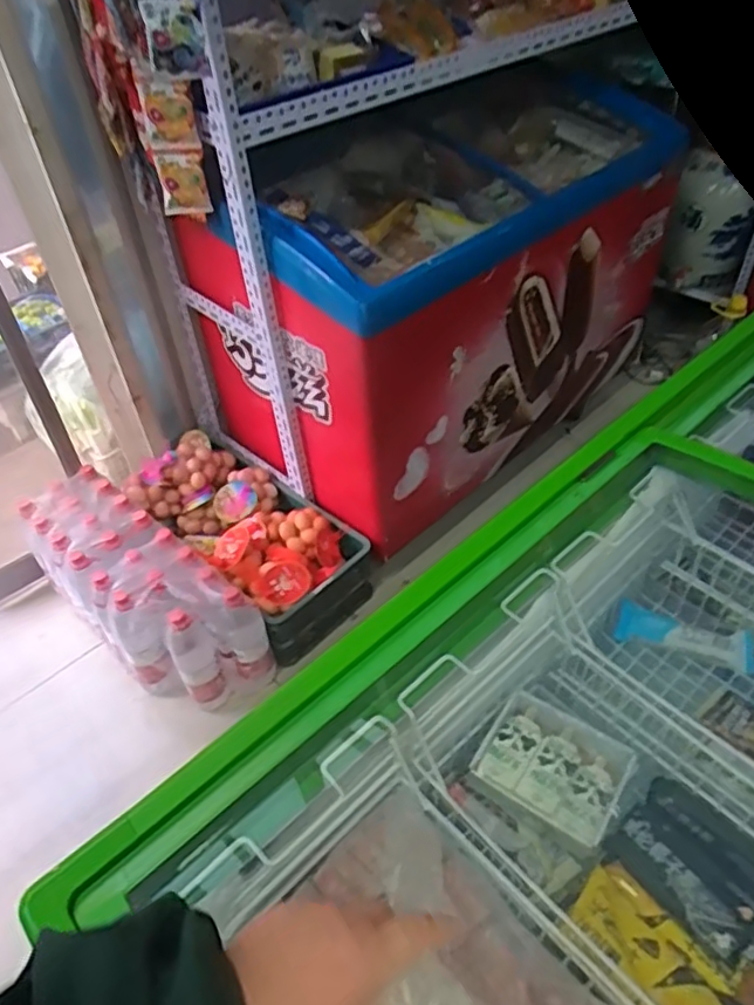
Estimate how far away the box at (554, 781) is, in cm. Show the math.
Edge pixels: (488, 731), (619, 810)
Real size ≈ 19.3 cm
Size in pixels = √((619 - 488)² + (810 - 731)²) = 153 px
Focal length ≈ 700 px
Depth = focal length × real size / size in pixels = 700 × 19.3 / 153 = 88.3 cm
